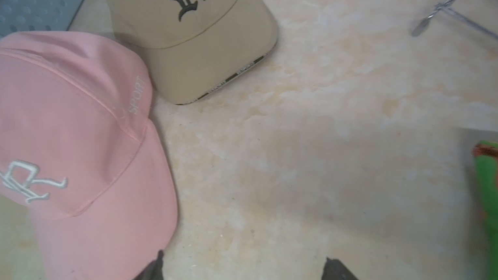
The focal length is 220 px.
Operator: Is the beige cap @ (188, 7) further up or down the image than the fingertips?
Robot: up
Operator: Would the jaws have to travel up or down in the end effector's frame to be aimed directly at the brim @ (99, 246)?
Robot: down
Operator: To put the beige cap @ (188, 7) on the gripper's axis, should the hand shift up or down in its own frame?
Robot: up
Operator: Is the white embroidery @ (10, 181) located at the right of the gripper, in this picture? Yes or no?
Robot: no
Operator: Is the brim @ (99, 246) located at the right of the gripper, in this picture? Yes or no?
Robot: no
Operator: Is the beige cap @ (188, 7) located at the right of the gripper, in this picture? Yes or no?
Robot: no
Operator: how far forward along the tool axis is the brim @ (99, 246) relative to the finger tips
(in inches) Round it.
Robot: 3 in
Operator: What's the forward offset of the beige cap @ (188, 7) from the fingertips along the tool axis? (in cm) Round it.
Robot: 20 cm
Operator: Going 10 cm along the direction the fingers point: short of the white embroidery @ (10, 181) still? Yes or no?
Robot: no
